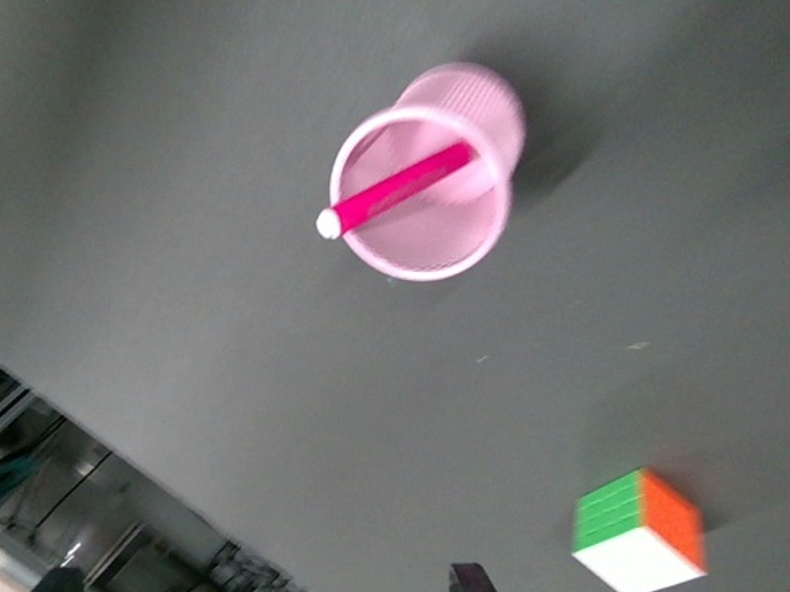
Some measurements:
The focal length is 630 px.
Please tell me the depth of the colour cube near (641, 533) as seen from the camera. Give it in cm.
43.6
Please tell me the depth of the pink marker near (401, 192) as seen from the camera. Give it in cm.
31.8
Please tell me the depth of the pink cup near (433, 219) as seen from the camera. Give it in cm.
37.3
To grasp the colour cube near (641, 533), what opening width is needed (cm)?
10.7
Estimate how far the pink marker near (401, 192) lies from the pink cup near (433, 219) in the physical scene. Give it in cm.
6.1
